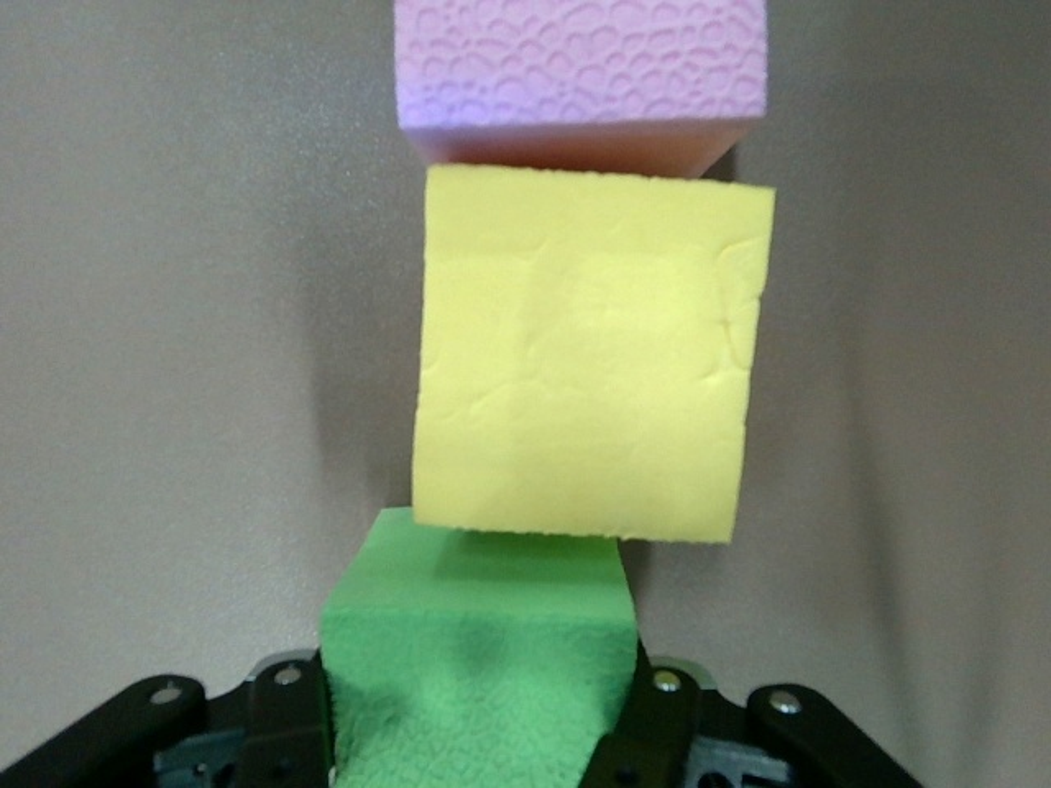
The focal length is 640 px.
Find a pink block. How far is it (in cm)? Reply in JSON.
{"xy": [611, 86], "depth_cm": 10.1}
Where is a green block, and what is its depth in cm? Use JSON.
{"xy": [480, 649], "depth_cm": 11.2}
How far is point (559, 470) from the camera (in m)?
0.112
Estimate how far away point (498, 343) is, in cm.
10.9
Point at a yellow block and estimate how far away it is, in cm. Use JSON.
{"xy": [593, 299], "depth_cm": 10.8}
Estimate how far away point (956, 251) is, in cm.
16.9
